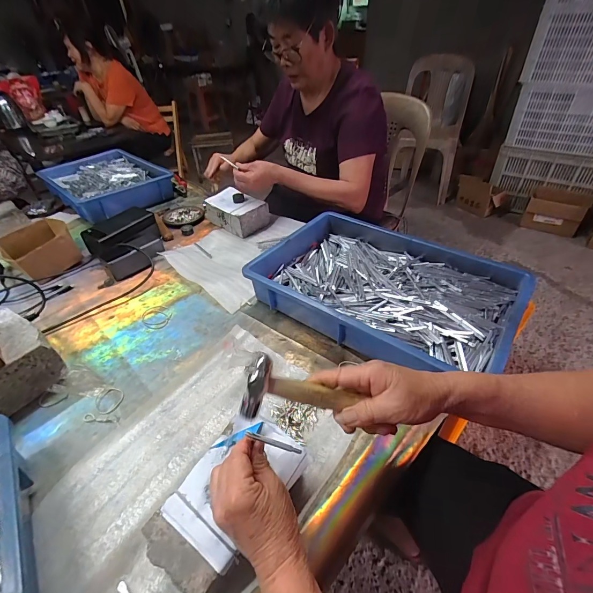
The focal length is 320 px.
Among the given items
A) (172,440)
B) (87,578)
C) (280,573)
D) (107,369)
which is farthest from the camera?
(107,369)

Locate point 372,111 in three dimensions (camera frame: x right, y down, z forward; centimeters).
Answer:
(18.7, -45.4, 78.7)

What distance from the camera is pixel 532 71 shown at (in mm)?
1277

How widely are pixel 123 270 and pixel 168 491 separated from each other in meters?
0.479

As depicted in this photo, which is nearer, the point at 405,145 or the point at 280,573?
the point at 280,573

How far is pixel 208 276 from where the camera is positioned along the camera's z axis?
666 mm

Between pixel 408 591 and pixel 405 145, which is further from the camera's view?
pixel 405 145

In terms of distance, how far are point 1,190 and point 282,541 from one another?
1165 mm

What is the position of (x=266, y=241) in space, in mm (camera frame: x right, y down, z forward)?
(-74, -135, 789)

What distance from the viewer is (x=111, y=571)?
1.041 feet

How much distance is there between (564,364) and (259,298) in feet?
3.466

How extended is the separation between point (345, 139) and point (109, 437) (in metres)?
0.799

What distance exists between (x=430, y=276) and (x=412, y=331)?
135 mm

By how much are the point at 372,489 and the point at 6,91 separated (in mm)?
2406

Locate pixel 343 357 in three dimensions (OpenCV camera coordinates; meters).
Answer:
(0.076, 0.099, 0.518)

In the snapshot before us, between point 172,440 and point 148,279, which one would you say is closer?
point 172,440

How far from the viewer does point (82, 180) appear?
1.041 m

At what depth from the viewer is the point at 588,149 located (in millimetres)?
1347

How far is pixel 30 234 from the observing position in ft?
2.406

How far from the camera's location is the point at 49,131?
1.667 m

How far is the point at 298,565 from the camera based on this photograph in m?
0.264

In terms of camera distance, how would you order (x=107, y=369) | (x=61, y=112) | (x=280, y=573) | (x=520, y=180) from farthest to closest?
(x=61, y=112), (x=520, y=180), (x=107, y=369), (x=280, y=573)

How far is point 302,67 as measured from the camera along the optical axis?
756 mm
